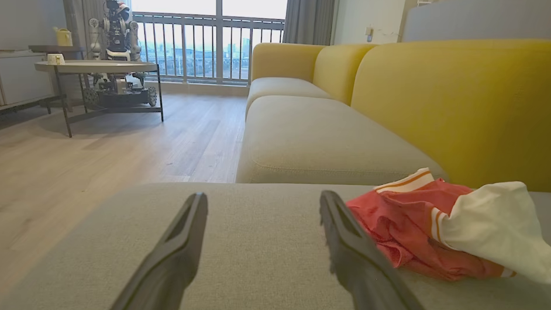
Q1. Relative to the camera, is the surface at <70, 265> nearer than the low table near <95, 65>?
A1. Yes.

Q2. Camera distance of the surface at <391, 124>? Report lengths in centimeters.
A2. 121.2 cm.

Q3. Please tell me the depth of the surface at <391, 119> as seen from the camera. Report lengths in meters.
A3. 1.218 m.

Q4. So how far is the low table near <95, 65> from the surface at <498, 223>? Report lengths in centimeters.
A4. 215.7 cm.

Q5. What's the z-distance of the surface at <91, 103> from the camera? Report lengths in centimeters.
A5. 249.6 cm.

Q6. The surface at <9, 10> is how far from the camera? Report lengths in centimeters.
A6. 228.0 cm.

